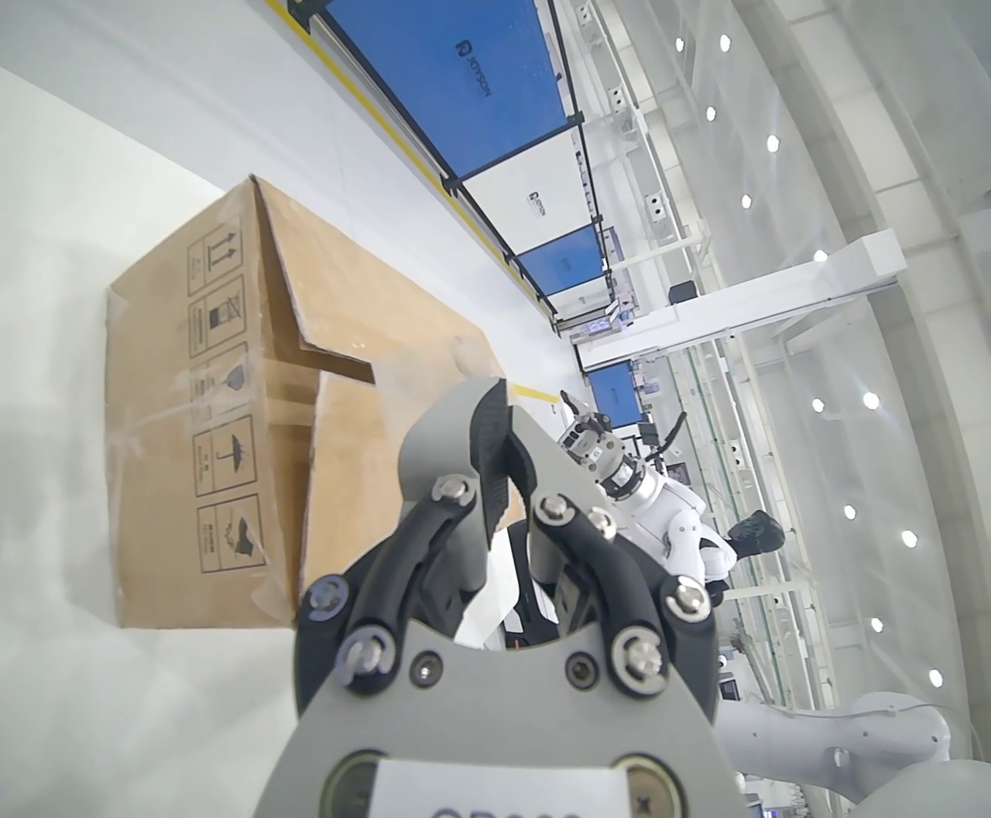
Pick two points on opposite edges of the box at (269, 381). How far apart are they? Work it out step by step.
True size: about 27.9 cm
Edge pixels: (118, 606), (360, 246)
Size in the image = sqrt((360 - 118)^2 + (606 - 246)^2) = 434 px
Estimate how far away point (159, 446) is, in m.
0.201
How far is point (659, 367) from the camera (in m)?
7.055
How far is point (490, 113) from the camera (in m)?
2.450
